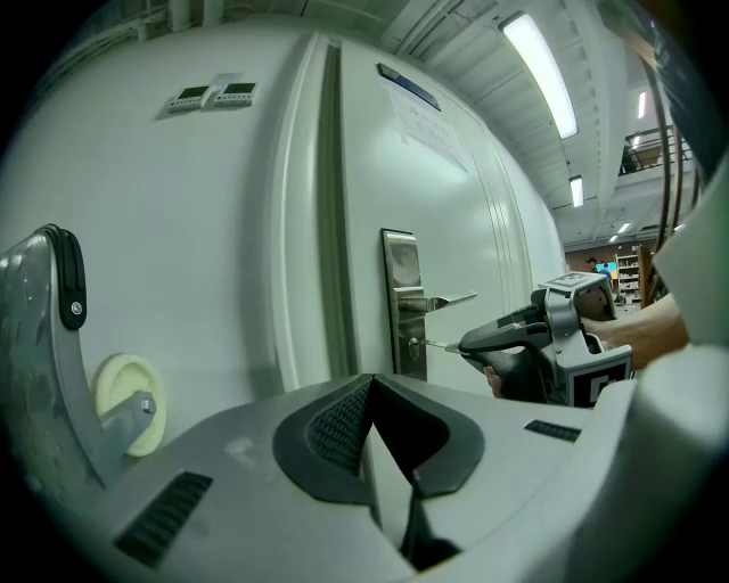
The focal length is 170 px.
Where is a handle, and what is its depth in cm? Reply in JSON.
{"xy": [418, 304], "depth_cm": 24.7}
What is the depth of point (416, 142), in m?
0.348
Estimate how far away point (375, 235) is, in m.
0.265
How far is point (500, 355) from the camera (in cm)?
16.9
